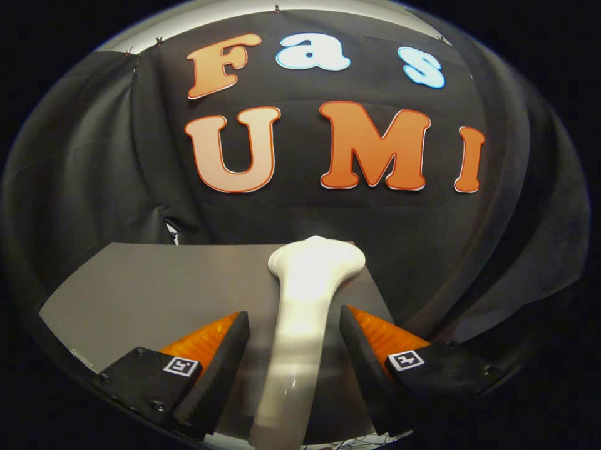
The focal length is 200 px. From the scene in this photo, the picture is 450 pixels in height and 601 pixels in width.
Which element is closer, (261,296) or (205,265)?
(261,296)

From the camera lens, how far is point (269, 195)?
65.9 cm

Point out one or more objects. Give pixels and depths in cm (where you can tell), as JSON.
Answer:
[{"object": "steamer", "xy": [300, 312]}, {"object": "tabletop", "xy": [150, 287], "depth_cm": 20.0}]

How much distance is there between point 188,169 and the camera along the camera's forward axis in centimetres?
64.5

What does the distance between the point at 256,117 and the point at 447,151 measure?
0.651 meters

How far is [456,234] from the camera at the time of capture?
63.5 centimetres

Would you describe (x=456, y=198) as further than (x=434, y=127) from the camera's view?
Yes

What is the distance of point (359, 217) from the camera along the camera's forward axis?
653 mm

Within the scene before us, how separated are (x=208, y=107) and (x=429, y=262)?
42.66 inches

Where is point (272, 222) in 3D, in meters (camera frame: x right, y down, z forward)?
(-0.100, -0.012, 0.706)

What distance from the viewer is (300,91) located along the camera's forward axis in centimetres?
48.9

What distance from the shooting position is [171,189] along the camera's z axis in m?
0.668

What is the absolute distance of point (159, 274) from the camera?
0.228m

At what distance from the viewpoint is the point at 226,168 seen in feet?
2.063

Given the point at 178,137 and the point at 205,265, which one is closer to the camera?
the point at 205,265

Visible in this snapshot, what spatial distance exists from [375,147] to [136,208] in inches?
35.85

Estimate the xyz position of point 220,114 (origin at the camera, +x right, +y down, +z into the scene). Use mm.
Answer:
(-265, -429, 535)

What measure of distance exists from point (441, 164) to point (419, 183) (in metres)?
0.121
